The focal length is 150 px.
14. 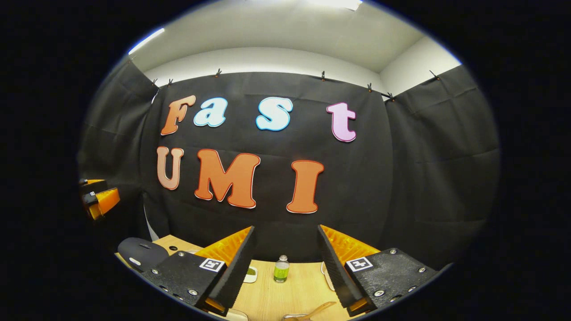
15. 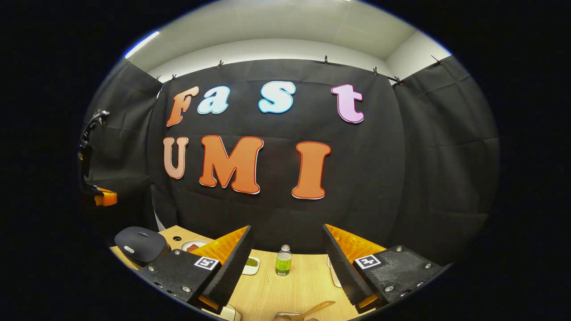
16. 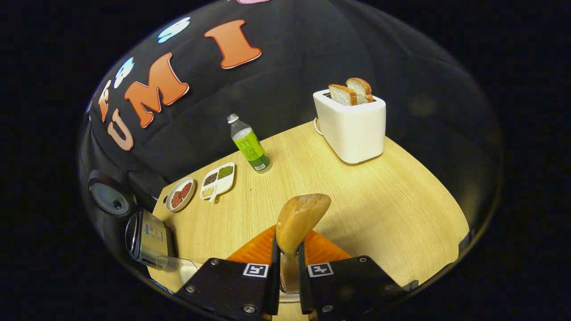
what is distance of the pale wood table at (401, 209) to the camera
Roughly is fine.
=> 196 mm
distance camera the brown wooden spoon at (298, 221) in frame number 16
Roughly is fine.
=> 93 mm
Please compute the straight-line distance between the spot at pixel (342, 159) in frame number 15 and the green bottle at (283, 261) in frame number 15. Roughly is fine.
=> 591 mm
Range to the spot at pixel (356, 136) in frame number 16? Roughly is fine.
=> 264 mm
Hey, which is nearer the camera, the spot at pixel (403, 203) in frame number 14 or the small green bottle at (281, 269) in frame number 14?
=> the small green bottle at (281, 269) in frame number 14
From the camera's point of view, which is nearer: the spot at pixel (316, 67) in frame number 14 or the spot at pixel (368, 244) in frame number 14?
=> the spot at pixel (368, 244) in frame number 14
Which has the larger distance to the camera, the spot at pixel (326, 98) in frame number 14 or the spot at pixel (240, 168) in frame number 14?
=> the spot at pixel (326, 98) in frame number 14
